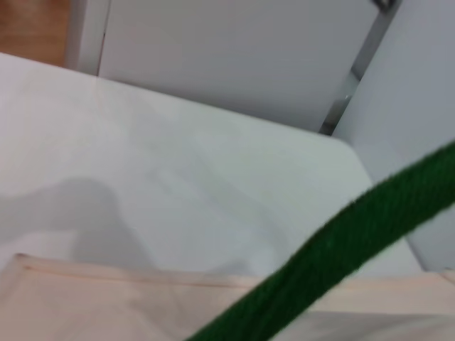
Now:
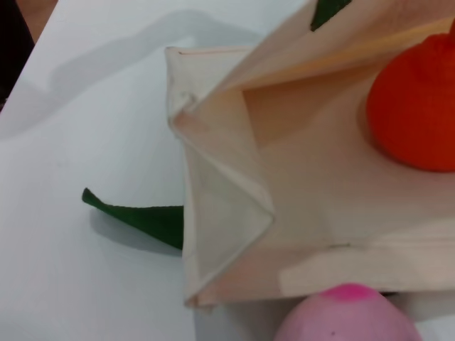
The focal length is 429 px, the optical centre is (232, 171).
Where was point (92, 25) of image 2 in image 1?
out of view
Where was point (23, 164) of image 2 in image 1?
out of view
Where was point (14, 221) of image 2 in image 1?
out of view
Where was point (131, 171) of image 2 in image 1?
out of view
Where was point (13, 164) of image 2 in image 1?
out of view
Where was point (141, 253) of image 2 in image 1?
out of view
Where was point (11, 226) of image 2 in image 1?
out of view
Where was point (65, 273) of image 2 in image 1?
out of view
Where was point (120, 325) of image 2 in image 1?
out of view
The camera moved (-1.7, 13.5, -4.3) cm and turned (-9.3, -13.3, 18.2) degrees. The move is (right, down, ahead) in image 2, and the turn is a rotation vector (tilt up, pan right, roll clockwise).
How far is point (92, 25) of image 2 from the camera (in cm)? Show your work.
Match in image 1: out of view, so can't triangulate
Depth by eye ≈ 46.9 cm
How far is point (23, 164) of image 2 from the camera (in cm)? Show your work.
Match in image 1: out of view, so can't triangulate
Depth by eye ≈ 33.7 cm
